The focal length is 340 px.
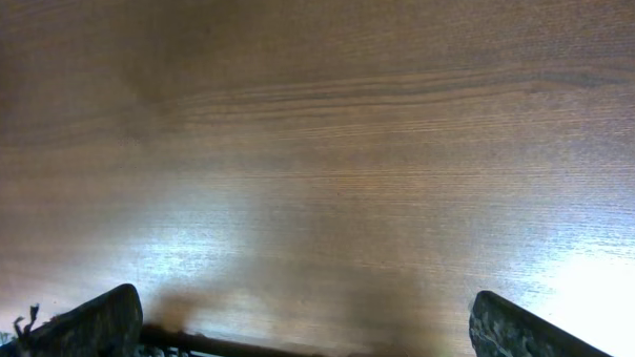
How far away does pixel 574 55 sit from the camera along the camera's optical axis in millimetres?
291

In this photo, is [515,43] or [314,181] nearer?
[515,43]

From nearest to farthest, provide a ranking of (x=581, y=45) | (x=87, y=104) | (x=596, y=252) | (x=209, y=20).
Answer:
(x=581, y=45) → (x=596, y=252) → (x=209, y=20) → (x=87, y=104)

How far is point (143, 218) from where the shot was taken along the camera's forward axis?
498 mm

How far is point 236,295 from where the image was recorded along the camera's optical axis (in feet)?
1.549

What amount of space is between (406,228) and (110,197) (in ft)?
1.428

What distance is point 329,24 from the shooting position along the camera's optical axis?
351mm

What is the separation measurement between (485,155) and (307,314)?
11.21 inches

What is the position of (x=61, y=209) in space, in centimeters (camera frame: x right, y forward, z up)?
(-42.9, 55.6, -5.2)

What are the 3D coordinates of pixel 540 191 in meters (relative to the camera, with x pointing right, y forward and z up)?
(0.209, 0.321, -0.012)

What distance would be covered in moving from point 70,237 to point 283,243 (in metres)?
0.401

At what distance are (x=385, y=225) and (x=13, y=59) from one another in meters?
0.612

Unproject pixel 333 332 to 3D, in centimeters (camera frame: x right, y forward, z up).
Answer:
(2.1, 43.2, -19.6)

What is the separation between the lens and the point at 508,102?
31.4 cm

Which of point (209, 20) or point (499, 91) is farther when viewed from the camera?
point (209, 20)

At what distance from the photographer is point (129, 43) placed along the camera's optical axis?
1.435ft

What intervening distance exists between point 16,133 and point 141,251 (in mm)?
300

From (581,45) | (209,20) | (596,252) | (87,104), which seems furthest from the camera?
(87,104)

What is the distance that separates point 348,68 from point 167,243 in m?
0.355

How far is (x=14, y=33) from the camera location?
0.502 m

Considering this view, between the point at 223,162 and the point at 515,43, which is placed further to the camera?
the point at 223,162

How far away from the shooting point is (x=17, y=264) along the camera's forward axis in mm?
635

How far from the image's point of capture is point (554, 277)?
334 mm
